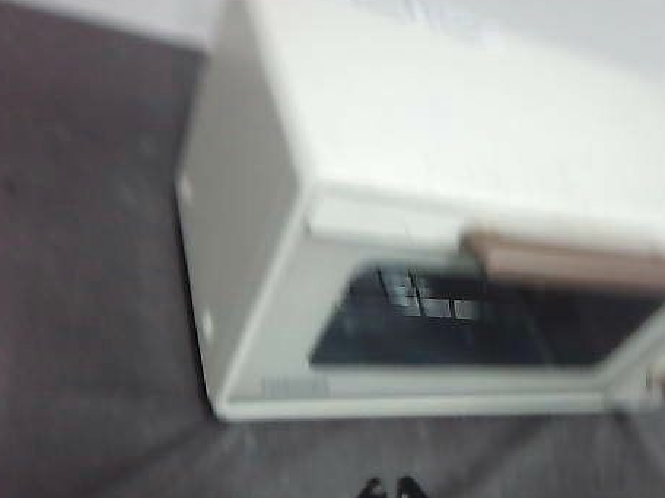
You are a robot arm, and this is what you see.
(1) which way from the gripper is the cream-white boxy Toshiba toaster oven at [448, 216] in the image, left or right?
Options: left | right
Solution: right
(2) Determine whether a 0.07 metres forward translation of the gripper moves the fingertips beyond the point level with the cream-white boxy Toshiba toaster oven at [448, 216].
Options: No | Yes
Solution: No
